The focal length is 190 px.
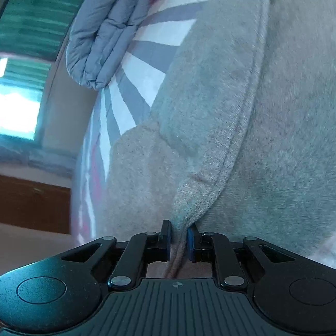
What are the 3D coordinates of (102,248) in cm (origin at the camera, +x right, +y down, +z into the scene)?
(-3.0, 3.5, 7.7)

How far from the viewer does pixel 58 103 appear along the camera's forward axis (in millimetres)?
1438

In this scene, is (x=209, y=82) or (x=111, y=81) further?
(x=111, y=81)

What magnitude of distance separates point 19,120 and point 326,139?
2.133 metres

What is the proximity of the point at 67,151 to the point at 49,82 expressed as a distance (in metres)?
0.696

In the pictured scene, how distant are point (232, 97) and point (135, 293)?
0.140 meters

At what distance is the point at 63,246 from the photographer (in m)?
2.132

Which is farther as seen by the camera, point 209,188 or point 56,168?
point 56,168

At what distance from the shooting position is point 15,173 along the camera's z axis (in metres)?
1.576

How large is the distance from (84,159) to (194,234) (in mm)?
924

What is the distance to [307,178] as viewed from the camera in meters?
0.084

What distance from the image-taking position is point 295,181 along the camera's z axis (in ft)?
0.294

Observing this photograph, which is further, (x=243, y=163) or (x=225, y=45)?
(x=225, y=45)

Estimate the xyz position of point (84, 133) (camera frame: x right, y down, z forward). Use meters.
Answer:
(-0.780, -0.326, 1.659)

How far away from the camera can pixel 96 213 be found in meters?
0.501

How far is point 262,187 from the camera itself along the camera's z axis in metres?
0.105

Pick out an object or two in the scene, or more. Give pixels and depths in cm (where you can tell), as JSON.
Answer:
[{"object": "pants", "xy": [268, 129], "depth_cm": 10.6}, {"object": "wooden panel", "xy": [17, 202], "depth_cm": 173.2}, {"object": "window", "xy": [10, 90]}]

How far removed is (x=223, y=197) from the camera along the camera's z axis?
122mm
